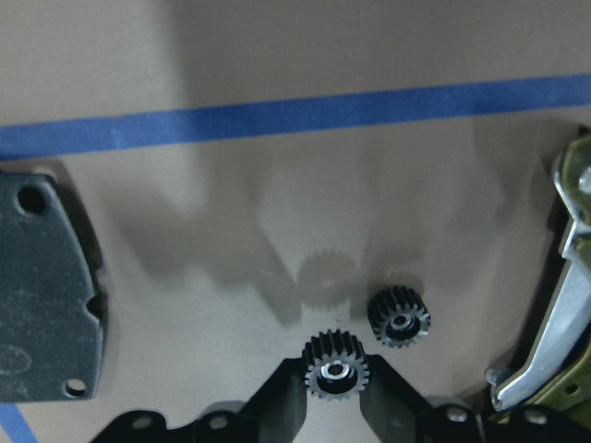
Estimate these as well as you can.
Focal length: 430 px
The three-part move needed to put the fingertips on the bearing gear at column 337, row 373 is 1 mm to the right, 9 mm up and 16 mm back.
